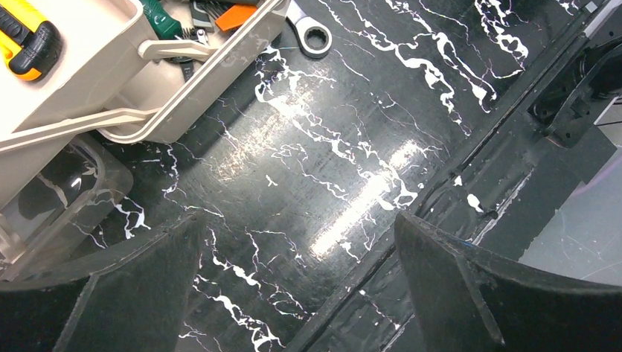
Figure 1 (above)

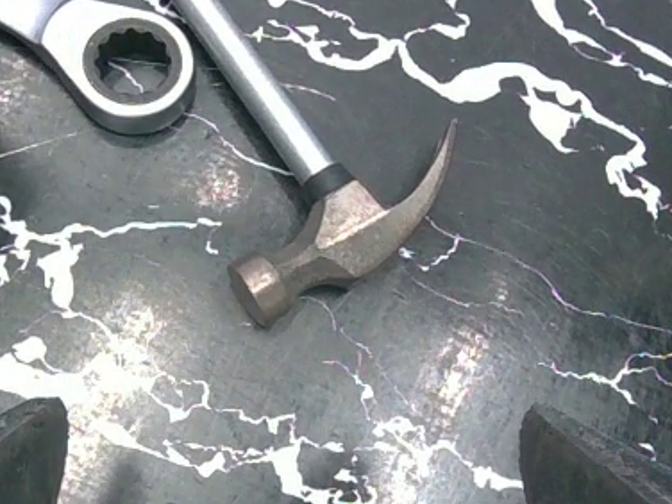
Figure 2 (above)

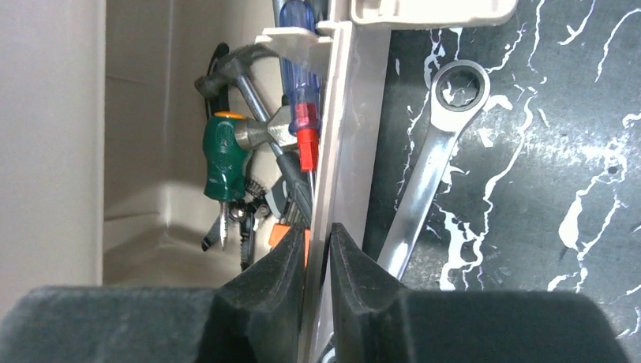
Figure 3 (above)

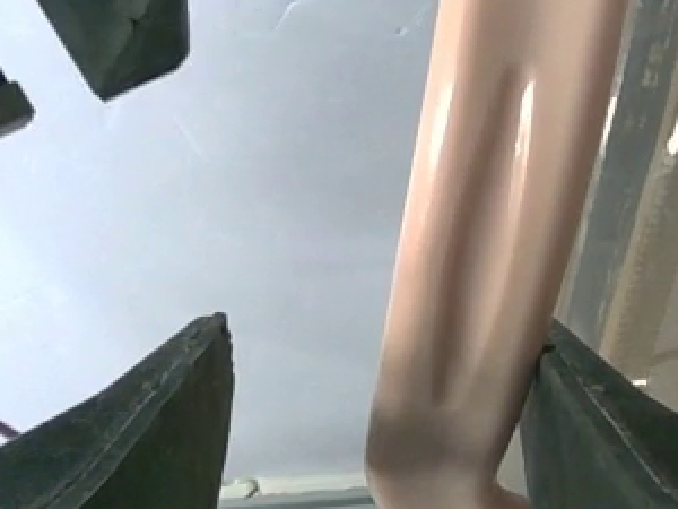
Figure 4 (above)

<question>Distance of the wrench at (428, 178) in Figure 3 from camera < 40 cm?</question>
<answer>yes</answer>
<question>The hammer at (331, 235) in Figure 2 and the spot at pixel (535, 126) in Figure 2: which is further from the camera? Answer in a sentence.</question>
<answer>Between the hammer at (331, 235) in Figure 2 and the spot at pixel (535, 126) in Figure 2, the object deeper in the scene is the spot at pixel (535, 126) in Figure 2.</answer>
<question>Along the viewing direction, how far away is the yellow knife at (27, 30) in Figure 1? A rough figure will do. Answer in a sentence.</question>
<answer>From where the picture was taken, the yellow knife at (27, 30) in Figure 1 is about 19 cm away.</answer>
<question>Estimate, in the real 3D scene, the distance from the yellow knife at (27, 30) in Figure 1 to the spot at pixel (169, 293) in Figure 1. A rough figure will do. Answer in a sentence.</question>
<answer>A string stretched from the yellow knife at (27, 30) in Figure 1 to the spot at pixel (169, 293) in Figure 1 would measure 20 cm.</answer>
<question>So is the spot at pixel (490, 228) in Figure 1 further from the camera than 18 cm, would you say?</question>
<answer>yes</answer>
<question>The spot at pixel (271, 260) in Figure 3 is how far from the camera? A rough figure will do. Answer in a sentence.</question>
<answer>The spot at pixel (271, 260) in Figure 3 is at a depth of 10 cm.</answer>
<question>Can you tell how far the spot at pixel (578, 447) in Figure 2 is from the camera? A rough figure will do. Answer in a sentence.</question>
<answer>The z-distance from the camera to the spot at pixel (578, 447) in Figure 2 is 12 cm.</answer>
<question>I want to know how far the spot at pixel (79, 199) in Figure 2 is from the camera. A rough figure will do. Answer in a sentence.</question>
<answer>The distance from the camera to the spot at pixel (79, 199) in Figure 2 is 22 cm.</answer>
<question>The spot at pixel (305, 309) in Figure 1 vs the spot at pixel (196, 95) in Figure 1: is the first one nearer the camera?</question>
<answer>no</answer>
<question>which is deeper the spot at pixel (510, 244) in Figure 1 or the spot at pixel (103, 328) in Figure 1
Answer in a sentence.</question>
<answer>Comparing the spot at pixel (103, 328) in Figure 1 and the spot at pixel (510, 244) in Figure 1, the more distant object is the spot at pixel (510, 244) in Figure 1.</answer>
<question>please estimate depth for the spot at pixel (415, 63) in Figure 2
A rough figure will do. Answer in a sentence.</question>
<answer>Seen from the camera, the spot at pixel (415, 63) in Figure 2 lies at a depth of 26 cm.</answer>
